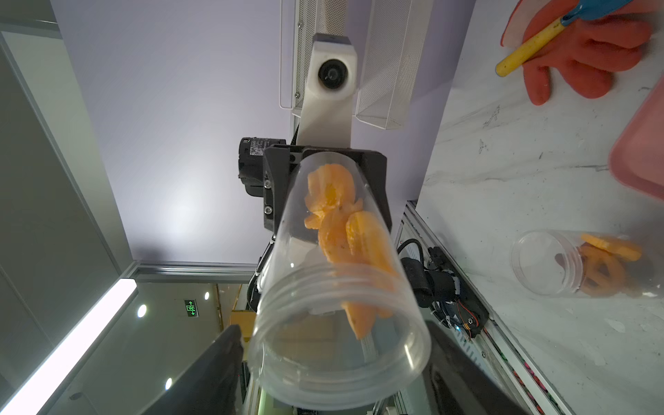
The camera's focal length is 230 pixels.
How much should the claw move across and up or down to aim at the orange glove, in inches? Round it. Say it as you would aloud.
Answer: Right: thirteen inches; up: five inches.
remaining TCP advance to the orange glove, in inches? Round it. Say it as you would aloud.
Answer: Eleven inches.
